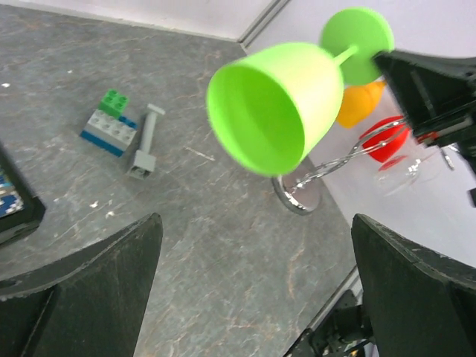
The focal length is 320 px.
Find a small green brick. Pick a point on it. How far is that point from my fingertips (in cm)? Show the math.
Where the fingertips would meet: pixel (258, 219), depth ≈ 14.9 cm
Small green brick: pixel (114, 102), depth ≈ 47.4 cm
Ahead = object depth − fingertip depth = 47.4 − 14.9 = 32.5 cm
Right of the fingertips ≈ -21.8 cm
Down from the fingertips ≈ -13.3 cm
Distance = √(ahead² + right² + down²) = √(32.5² + (-21.8)² + (-13.3)²) = 41.3 cm
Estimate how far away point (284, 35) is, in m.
0.920
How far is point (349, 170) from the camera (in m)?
0.892
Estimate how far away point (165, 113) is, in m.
0.613
